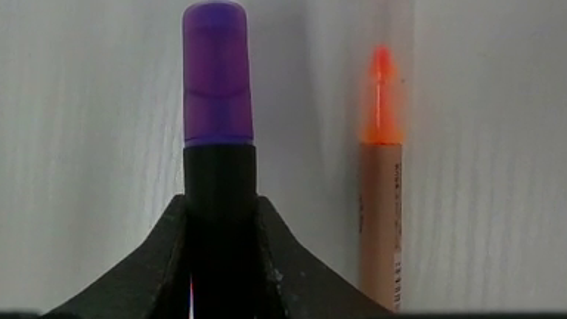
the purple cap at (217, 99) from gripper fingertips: 0.032 meters.
